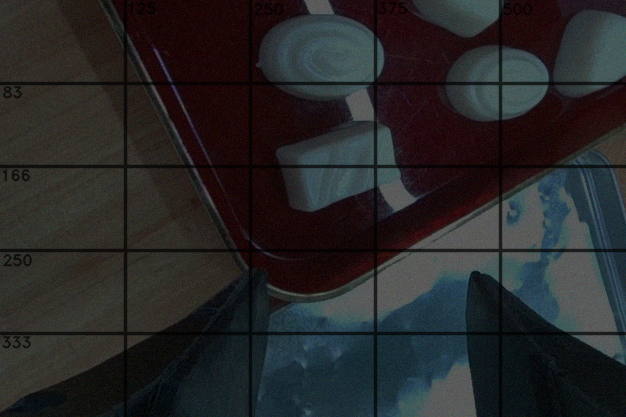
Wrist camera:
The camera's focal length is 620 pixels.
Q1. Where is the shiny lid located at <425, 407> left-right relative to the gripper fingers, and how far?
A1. 22 mm right

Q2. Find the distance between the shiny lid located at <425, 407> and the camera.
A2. around 246 mm

